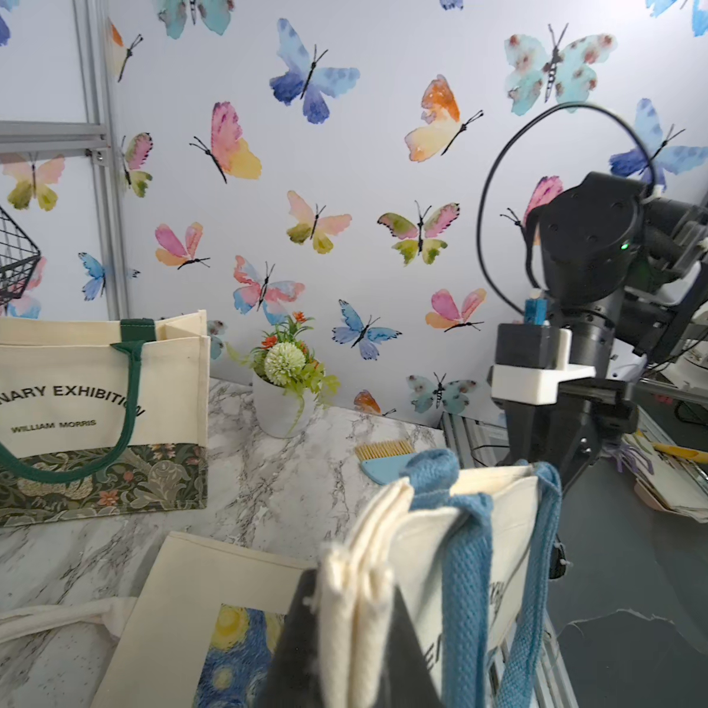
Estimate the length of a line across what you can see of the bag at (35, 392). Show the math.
Real size ≈ 24.0 cm
Opposite edges: (27, 320), (50, 520)
Apparent size = √((50 − 27)² + (520 − 320)²) = 201 px
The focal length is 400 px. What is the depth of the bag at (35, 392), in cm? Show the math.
Distance = focal length × real size / apparent size = 400 × 24.0 / 201 = 47.8 cm
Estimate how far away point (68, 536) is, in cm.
49.6
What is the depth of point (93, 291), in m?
0.757
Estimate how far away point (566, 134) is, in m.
0.644
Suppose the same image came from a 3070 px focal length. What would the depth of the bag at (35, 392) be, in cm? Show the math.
Distance = focal length × real size / apparent size = 3070 × 24.0 / 201 = 366.6 cm
